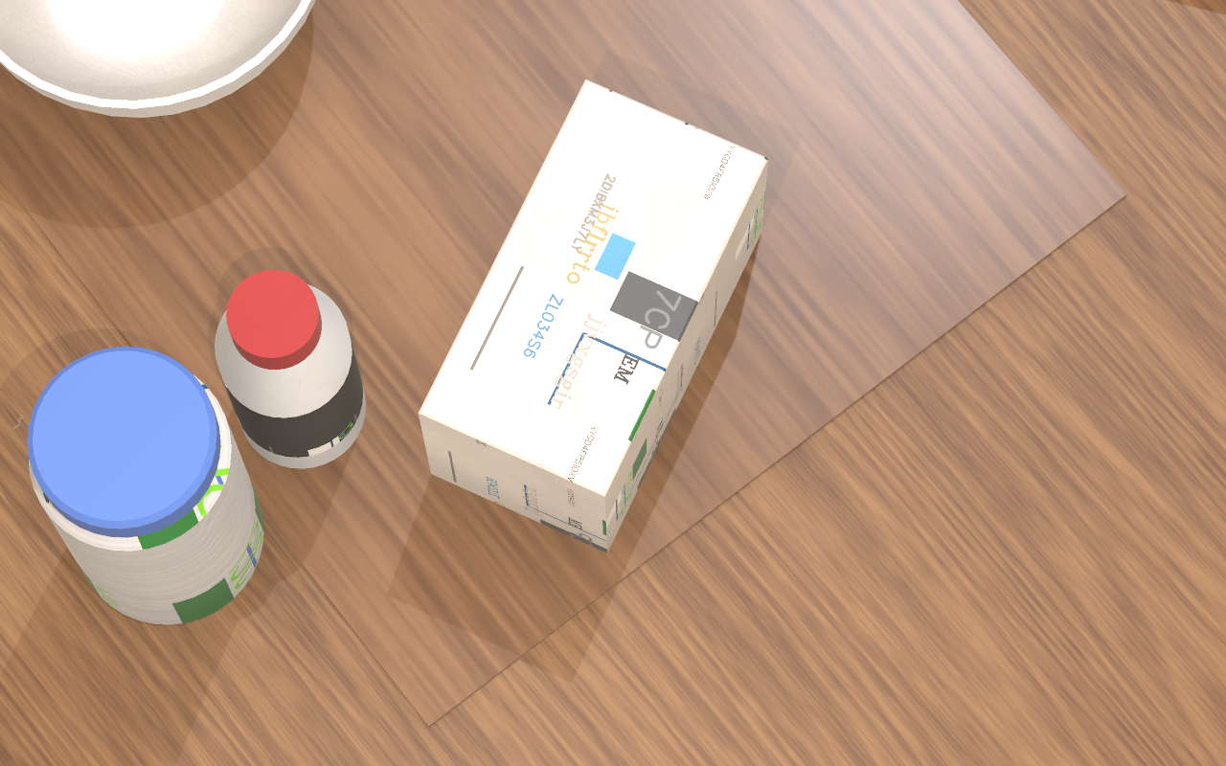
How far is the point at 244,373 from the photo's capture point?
120.1 cm

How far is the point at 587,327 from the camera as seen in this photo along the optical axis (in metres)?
1.21

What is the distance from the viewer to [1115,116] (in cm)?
131.7

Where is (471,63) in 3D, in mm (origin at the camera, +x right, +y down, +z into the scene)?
(-51, -116, 1324)

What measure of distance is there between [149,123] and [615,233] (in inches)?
7.79

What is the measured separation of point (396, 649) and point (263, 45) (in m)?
0.22

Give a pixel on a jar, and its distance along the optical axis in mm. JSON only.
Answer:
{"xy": [146, 484], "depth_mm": 1145}

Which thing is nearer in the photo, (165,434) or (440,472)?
(165,434)

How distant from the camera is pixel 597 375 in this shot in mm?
1208

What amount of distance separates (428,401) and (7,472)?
0.563 feet

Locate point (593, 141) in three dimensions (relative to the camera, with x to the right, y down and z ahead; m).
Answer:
(-0.007, -0.082, 1.232)

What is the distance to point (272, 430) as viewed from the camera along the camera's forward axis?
1236 mm

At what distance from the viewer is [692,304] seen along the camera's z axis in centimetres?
121.5

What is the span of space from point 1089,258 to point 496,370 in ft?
0.76

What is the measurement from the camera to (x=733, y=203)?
48.24 inches

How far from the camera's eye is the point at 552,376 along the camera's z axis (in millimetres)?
1208

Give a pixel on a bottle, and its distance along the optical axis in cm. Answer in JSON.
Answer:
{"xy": [290, 371], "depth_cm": 119.6}
